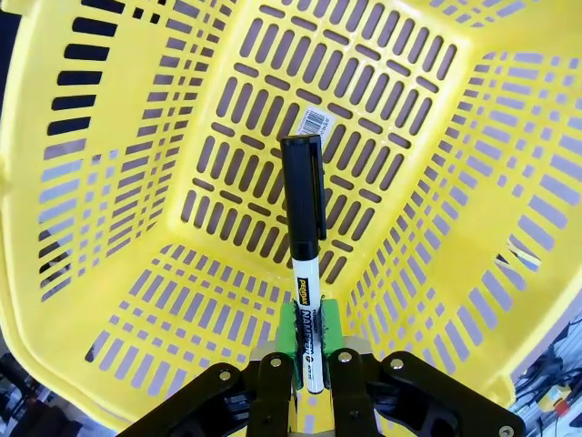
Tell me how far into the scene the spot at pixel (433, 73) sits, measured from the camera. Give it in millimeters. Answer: About 232 mm.
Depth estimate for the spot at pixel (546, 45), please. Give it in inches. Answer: About 5.3 in.
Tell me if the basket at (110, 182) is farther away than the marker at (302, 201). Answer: Yes.
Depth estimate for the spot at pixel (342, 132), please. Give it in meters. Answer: About 0.261 m.
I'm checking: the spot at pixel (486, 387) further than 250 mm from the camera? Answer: No.
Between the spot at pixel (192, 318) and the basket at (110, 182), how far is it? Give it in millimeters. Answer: About 120 mm.
